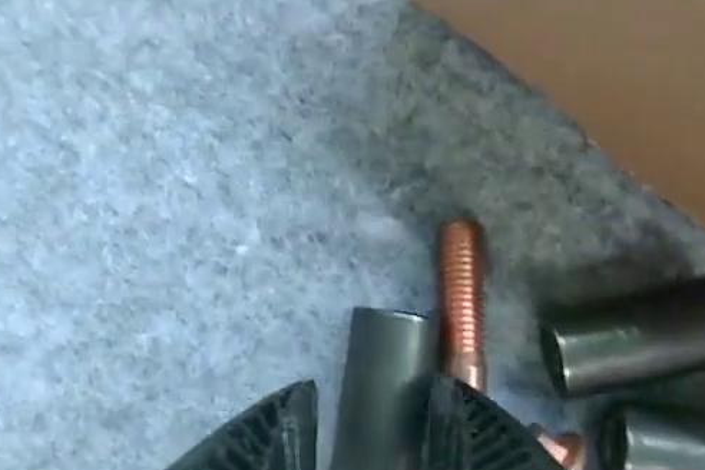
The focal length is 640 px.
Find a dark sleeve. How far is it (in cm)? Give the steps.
Location: (376, 396)
Opposite edges: (339, 393), (424, 406)
Apparent span = √((424 - 339)² + (406 - 393)²) = 86 px
Actual span ≈ 1.8 cm
Depth = focal length × actual span / apparent span = 640 × 1.8 / 86 = 13.4 cm
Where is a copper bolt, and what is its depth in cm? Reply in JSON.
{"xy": [460, 300], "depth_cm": 13.4}
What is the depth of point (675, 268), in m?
0.136
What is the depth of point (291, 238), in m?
0.145
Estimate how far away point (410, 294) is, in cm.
14.2
